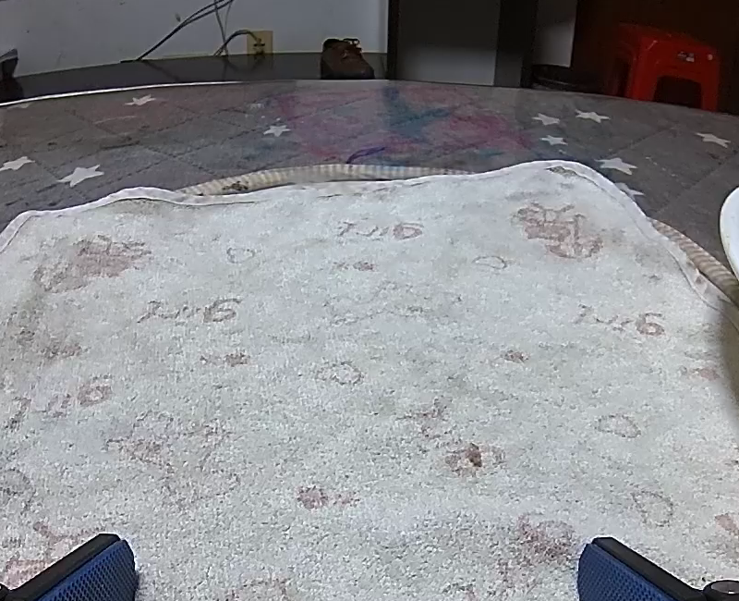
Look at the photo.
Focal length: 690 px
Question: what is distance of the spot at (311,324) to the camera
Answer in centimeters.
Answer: 23.0 centimeters

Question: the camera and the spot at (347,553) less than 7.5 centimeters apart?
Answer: no

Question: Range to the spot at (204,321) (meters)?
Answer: 0.231 meters

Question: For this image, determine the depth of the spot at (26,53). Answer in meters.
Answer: 2.062 meters

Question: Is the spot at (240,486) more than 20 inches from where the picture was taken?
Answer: no

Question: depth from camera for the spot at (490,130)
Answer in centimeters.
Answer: 40.2 centimeters

